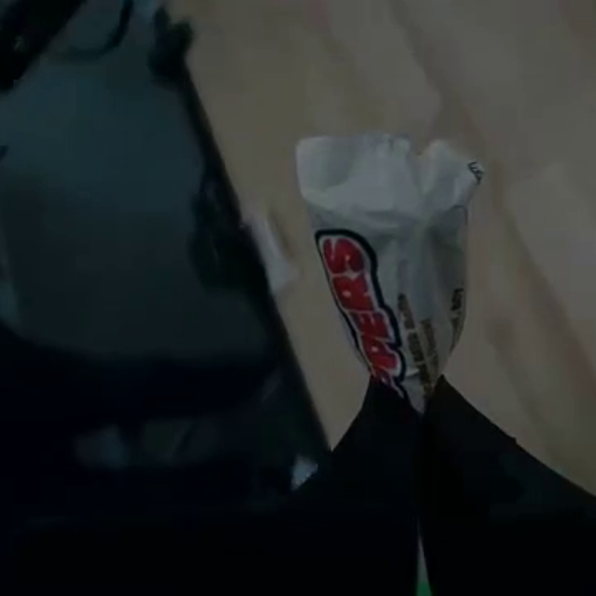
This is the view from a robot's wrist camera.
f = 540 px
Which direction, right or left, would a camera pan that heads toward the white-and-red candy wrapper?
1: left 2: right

2: right

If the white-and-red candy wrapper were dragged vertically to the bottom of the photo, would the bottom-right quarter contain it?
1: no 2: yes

2: yes

